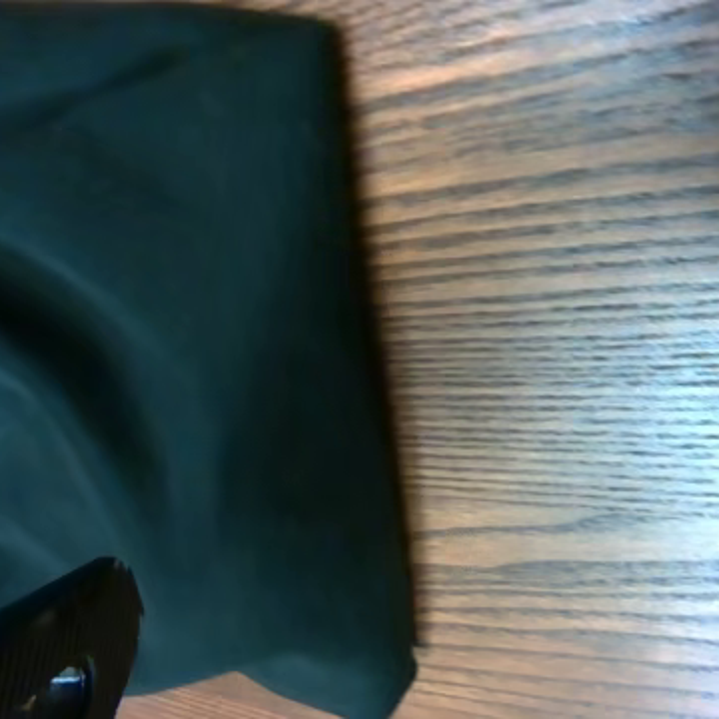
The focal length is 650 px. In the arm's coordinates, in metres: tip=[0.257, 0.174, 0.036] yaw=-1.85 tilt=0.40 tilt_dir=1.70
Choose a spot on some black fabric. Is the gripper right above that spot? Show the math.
Black fabric: at (92, 378)
Where the gripper would land: (523, 411)
Offset right in the image ≈ -0.105 m
Offset up in the image ≈ -0.011 m (as if seen from straight overhead; perspective puts the point's pixel above the landing spot)
Image right, in the arm's axes = (cos(yaw), sin(yaw)) = (cos(-1.85), sin(-1.85)) = (-0.276, -0.961)
Image up, in the arm's axes = (-sin(yaw), cos(yaw)) = (0.961, -0.276)
Move = offset right · image right + offset up · image up = -0.105 · (-0.276, -0.961) + (-0.011) · (0.961, -0.276) = (0.018, 0.104) m
New position = tip + move = (0.257, 0.174) + (0.018, 0.104) = (0.275, 0.278) m
Length of the move = √(0.018² + 0.104²) = 0.106 m
Lined up (within 0.02 m)? 0.106 ≥ 0.02, so no
